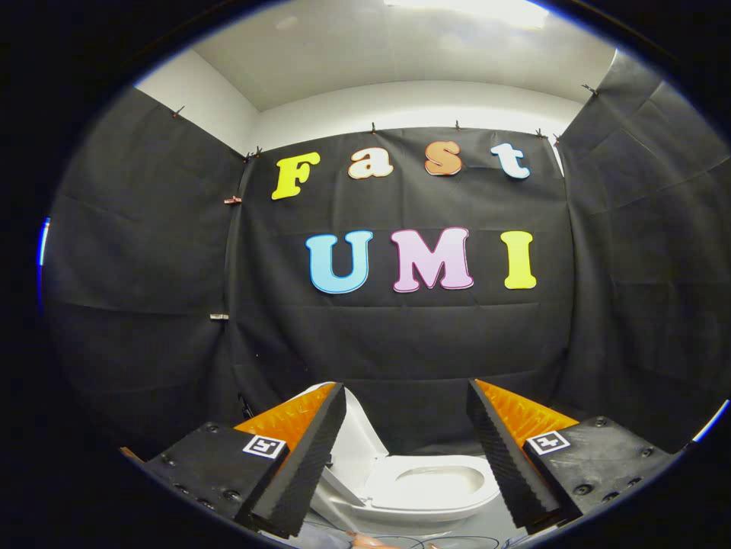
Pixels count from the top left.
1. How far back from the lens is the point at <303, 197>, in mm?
Somewhere near 1326 mm.
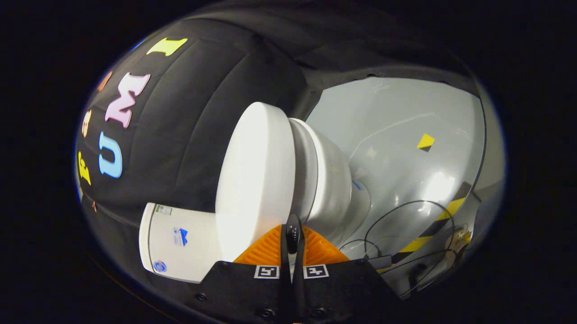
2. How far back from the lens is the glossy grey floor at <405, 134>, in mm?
Somewhere near 353 mm.
